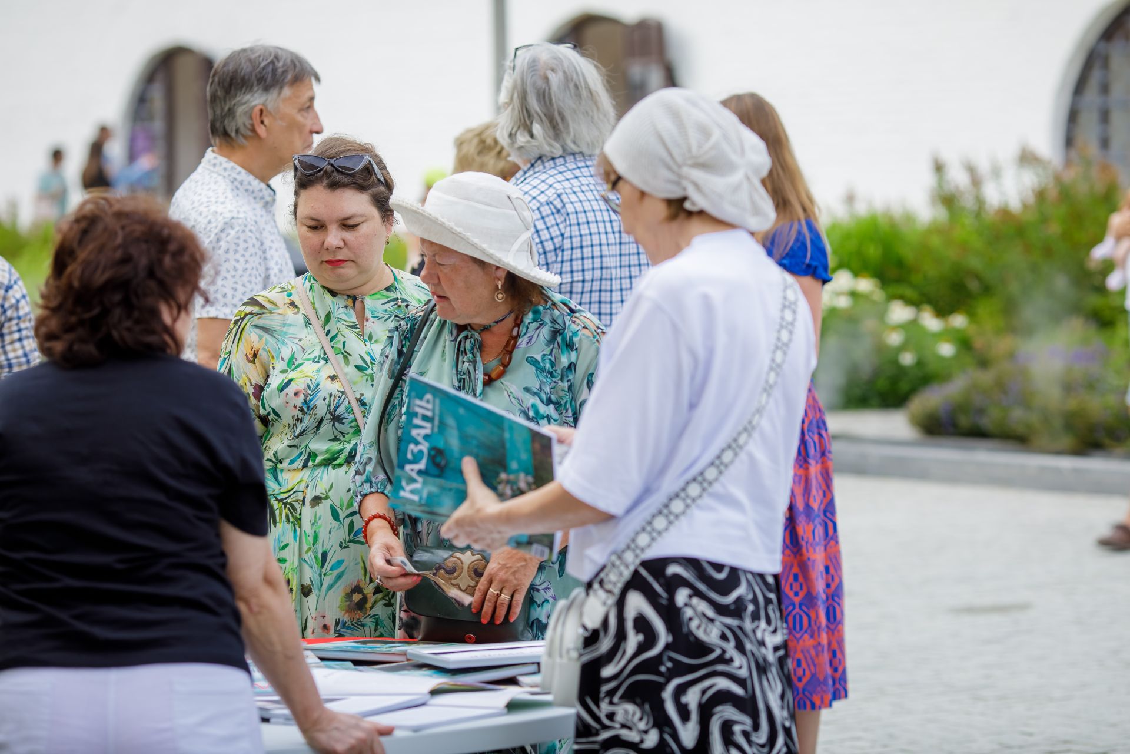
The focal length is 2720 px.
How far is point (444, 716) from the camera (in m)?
4.335
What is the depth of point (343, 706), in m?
4.449
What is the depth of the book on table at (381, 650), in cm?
510.9
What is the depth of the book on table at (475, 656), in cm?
493.4
